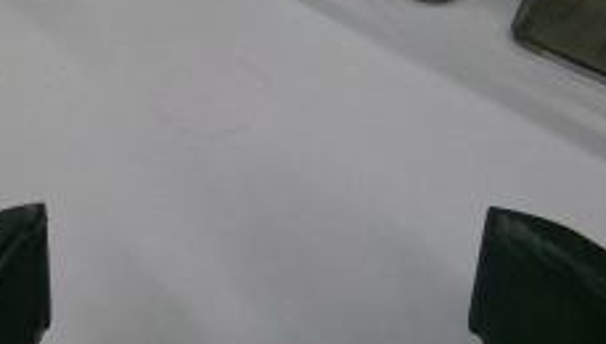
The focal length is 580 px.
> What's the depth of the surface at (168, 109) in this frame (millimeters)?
It's about 187 mm away.
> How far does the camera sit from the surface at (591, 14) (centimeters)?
Looks like 19.4 cm.
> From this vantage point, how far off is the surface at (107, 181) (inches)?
Roughly 6.5 in from the viewpoint.
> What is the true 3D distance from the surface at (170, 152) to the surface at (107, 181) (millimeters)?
The distance is about 22 mm.
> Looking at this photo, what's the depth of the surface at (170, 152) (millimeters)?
Somewhere near 175 mm.
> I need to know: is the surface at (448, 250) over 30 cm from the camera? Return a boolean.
False
